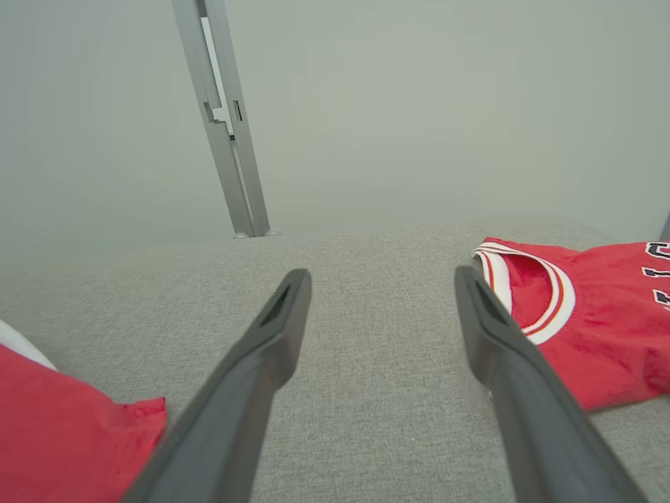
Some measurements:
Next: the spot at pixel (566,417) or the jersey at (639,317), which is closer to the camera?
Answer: In the depth comparison of the spot at pixel (566,417) and the jersey at (639,317), the closer one is the spot at pixel (566,417).
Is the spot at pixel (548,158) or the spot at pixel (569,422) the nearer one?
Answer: Of the spot at pixel (548,158) and the spot at pixel (569,422), the camera is closer to the spot at pixel (569,422).
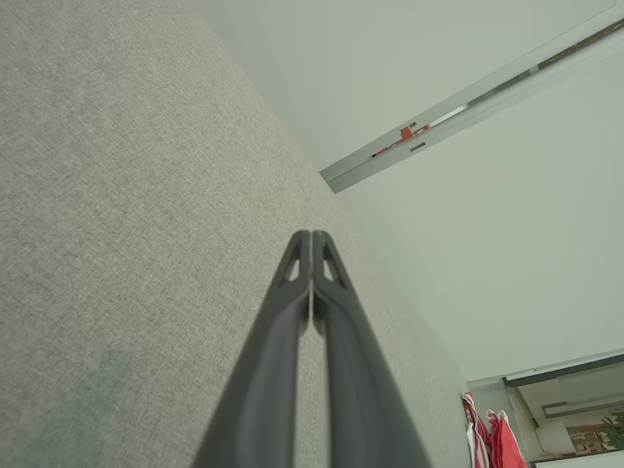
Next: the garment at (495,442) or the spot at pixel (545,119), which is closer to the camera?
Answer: In the depth comparison of the garment at (495,442) and the spot at pixel (545,119), the closer one is the garment at (495,442).
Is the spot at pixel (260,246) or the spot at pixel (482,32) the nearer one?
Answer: Of the spot at pixel (260,246) and the spot at pixel (482,32), the camera is closer to the spot at pixel (260,246).
